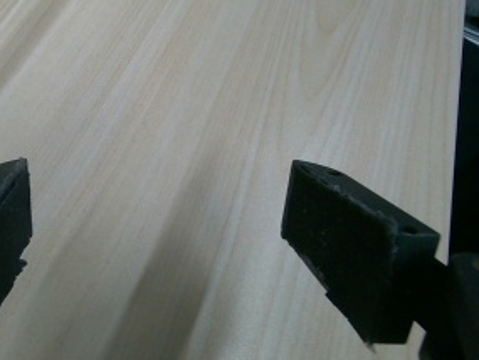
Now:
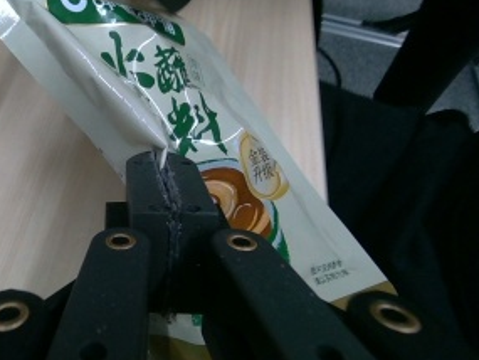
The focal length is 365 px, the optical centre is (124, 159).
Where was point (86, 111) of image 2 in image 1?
out of view
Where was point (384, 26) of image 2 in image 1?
out of view
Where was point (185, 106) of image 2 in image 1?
out of view
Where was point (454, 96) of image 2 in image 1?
out of view
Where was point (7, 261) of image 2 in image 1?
[99, 97]
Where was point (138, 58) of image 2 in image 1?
out of view
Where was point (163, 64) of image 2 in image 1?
out of view
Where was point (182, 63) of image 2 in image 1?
out of view
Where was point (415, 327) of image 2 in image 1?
on the gripper
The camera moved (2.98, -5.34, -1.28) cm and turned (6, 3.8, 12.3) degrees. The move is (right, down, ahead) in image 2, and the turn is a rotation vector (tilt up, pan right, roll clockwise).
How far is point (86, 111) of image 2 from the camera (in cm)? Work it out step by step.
Same point in image 1: out of view, so can't triangulate
Depth by eye ≈ 12.5 cm
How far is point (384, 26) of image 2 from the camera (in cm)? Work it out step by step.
Same point in image 1: out of view, so can't triangulate
Depth by eye ≈ 130.8 cm
